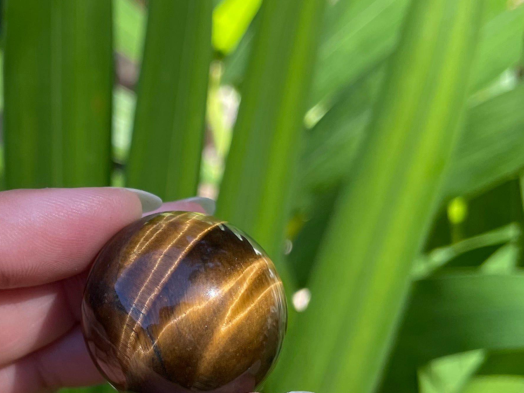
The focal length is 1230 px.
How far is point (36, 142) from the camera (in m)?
0.222
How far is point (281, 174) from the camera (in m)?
0.216
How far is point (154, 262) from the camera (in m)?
0.182
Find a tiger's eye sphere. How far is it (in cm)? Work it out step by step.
Location: (182, 311)
Edges: (90, 273), (279, 351)
Size in the image = √((279 - 90)² + (351 - 273)²) = 204 px
Actual size ≈ 3.0 cm
Depth = focal length × actual size / size in the image = 1230 × 3.0 / 204 = 18.1 cm
